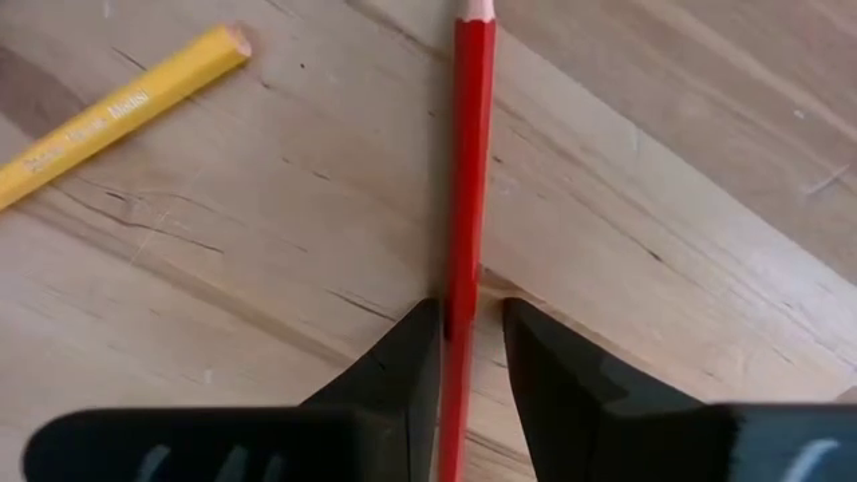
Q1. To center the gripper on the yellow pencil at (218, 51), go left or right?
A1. left

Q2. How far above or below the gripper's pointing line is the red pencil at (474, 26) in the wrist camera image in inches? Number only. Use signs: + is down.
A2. -2.6

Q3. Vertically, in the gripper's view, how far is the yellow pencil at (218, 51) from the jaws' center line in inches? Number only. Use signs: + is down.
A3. -2.4

